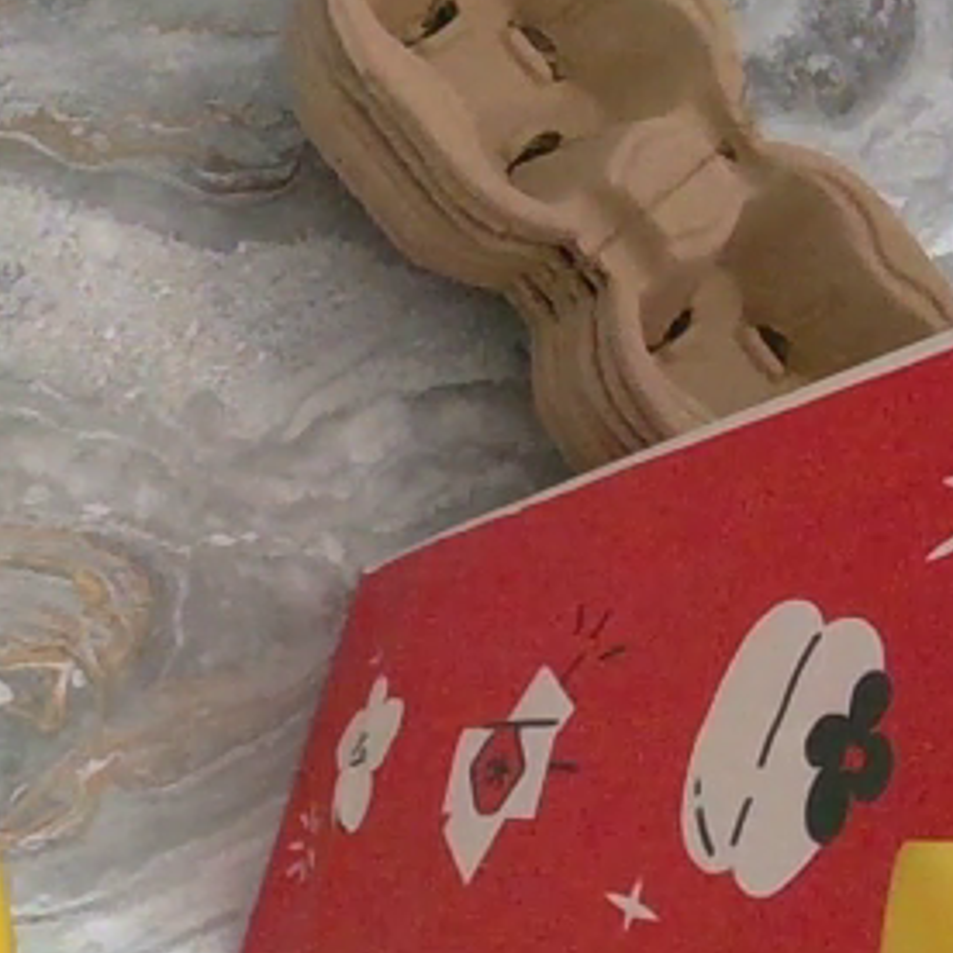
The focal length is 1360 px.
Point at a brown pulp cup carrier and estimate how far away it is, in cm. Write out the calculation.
Position in the image: (516, 60)
Opposite edges: (444, 275), (734, 46)
Size in pixels = sqrt((734 - 444)^2 + (275 - 46)^2) = 370 px
True size ≈ 10.2 cm
Distance = focal length * true size / size in pixels = 1360 * 10.2 / 370 = 37.5 cm
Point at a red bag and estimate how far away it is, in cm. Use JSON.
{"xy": [637, 733], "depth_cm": 20.8}
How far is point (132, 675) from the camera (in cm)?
34.5
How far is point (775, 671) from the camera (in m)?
0.18
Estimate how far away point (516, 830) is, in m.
0.23
